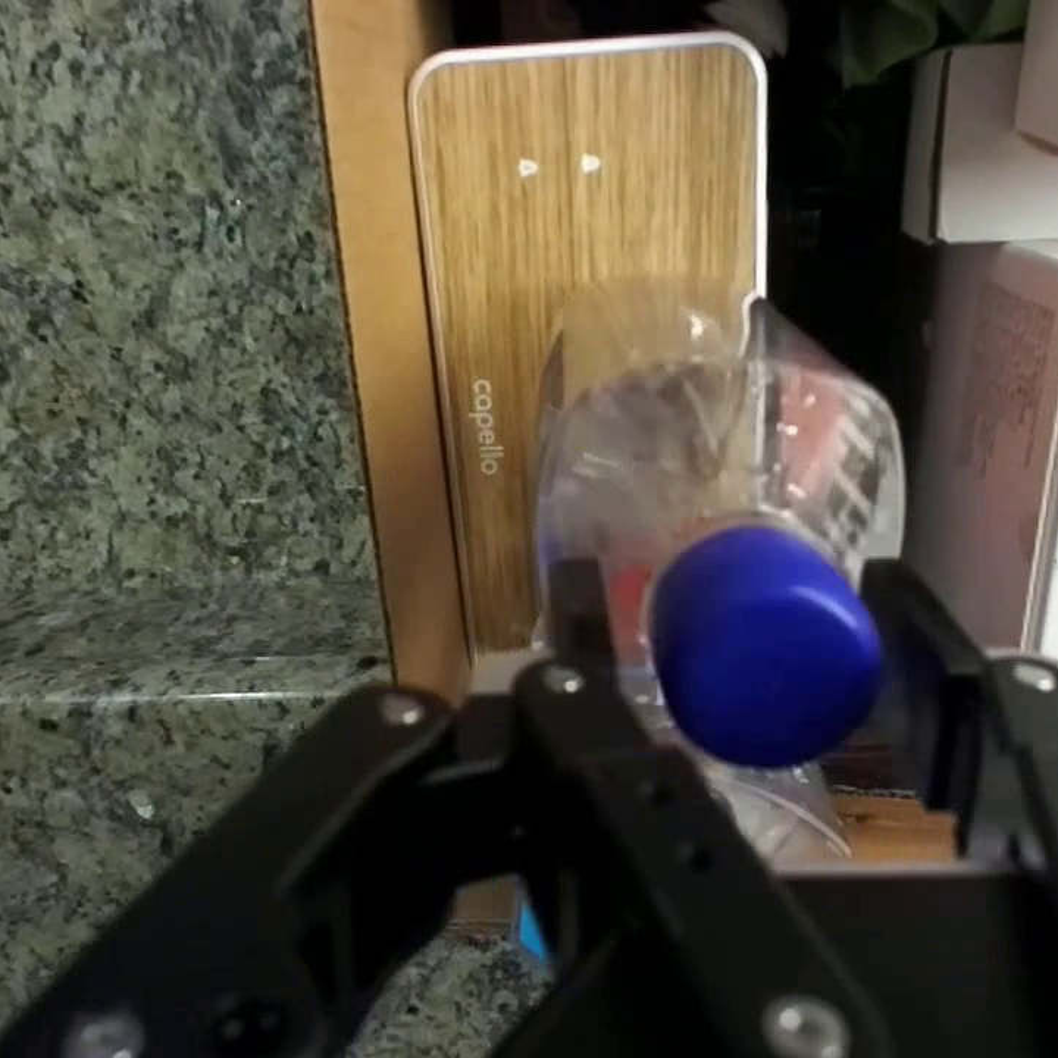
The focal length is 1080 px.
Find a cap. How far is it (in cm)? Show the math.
Location: (764, 637)
Endpoints: (665, 695), (858, 599)
Size in the image = sqrt((858 - 665)**2 + (695 - 599)**2) = 216 px
Actual size ~ 3.0 cm
Depth = focal length * actual size / size in the image = 1080 * 3.0 / 216 = 15.0 cm
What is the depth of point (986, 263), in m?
0.305
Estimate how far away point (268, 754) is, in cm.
42.9
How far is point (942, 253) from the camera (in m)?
0.343
